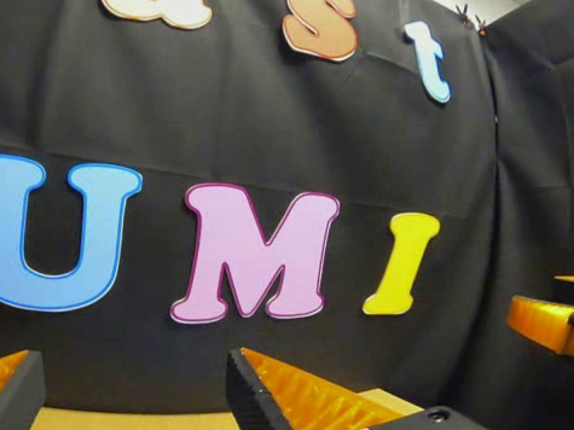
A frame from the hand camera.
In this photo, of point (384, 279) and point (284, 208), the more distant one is point (384, 279).
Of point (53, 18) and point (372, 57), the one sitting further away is point (372, 57).
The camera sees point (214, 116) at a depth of 692 mm.
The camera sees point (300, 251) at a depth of 783 mm.
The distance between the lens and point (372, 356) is 959 mm.
